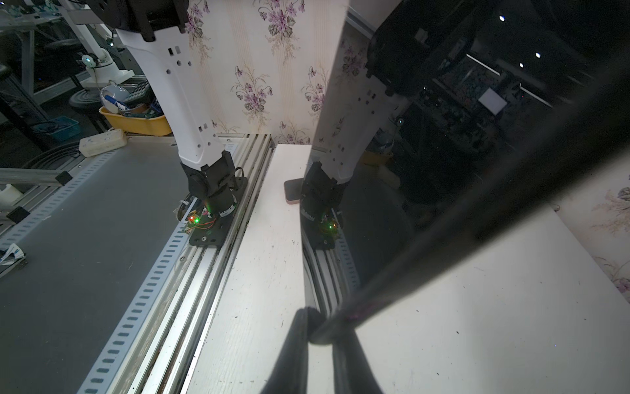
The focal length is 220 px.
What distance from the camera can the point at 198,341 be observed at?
1.148 ft

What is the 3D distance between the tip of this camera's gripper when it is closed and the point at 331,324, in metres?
0.01

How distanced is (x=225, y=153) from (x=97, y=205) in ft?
1.26

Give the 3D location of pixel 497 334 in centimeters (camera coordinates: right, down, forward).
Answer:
(28.0, 20.5, 34.7)

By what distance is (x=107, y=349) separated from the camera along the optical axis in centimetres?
34.3

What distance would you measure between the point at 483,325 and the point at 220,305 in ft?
1.43

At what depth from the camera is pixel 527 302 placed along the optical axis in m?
0.38

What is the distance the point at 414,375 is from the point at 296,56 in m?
0.68

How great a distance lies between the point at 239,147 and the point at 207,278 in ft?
1.32

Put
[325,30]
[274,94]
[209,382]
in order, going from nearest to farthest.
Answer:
[209,382] < [325,30] < [274,94]

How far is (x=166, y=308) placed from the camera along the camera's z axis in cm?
38.1

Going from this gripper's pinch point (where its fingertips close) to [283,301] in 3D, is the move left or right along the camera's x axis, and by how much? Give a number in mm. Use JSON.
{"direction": "left", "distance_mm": 61}

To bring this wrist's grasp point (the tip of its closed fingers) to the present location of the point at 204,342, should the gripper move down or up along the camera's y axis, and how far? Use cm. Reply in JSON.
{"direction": "down", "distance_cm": 16.7}

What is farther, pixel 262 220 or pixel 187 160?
pixel 262 220

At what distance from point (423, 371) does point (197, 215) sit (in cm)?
49.9

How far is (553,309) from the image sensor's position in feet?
1.22

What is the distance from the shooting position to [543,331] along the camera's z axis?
1.148ft

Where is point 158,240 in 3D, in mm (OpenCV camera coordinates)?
(-345, 92, 472)

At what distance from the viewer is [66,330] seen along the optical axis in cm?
36.0

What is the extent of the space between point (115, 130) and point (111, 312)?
0.59 m

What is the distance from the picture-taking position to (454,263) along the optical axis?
64 mm

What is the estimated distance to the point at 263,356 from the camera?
0.33m

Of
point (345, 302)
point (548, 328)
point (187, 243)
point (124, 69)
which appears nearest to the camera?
point (345, 302)

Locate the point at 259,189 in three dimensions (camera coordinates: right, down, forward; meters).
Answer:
(-0.156, -0.013, 0.577)

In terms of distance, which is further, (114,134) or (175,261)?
(114,134)

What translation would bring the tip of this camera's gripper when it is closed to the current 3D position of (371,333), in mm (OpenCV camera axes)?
(84, 154, 254)

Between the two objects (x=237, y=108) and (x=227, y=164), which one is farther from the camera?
(x=237, y=108)
